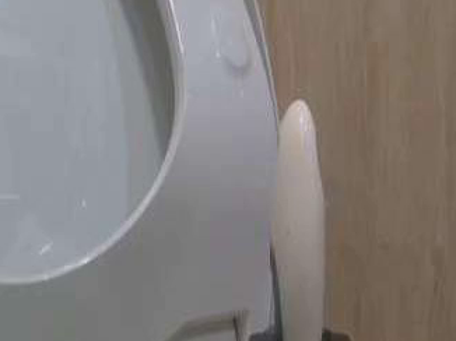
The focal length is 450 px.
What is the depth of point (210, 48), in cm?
34.3
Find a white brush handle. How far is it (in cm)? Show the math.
Location: (295, 249)
Opposite edges: (273, 249), (325, 249)
Span in pixels = 325 - 273 = 52 px
True span ≈ 1.9 cm
Distance = focal length × true span / span in pixels = 450 × 1.9 / 52 = 16.4 cm
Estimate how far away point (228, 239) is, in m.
0.324
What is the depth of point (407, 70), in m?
0.628
